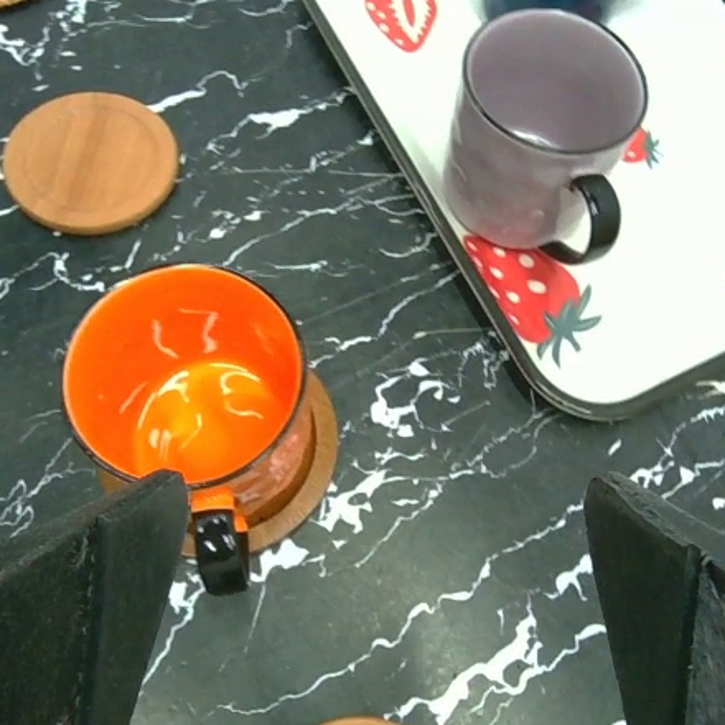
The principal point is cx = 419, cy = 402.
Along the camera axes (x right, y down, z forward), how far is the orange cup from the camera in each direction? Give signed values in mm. (-105, -20, 318)
